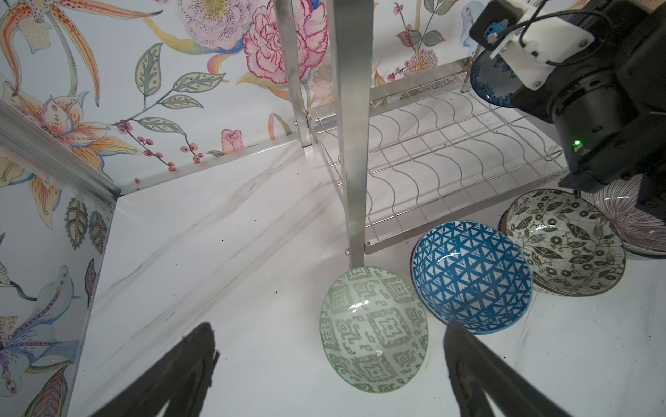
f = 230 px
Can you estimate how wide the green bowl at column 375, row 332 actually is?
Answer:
about 11.9 cm
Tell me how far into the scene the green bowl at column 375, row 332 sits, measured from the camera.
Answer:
about 29.7 cm
